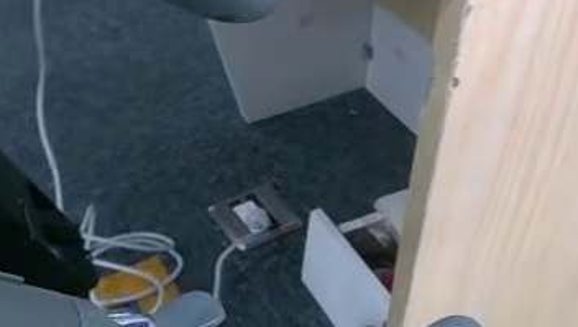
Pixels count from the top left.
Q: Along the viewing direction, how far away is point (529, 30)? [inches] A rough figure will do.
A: Approximately 12 inches.
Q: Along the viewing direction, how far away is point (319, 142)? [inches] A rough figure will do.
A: Approximately 53 inches.
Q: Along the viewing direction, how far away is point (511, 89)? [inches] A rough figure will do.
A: Approximately 13 inches.
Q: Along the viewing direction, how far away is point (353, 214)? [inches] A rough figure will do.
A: Approximately 48 inches.
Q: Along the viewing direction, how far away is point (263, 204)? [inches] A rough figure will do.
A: Approximately 48 inches.
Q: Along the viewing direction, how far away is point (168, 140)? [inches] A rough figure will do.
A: Approximately 52 inches.
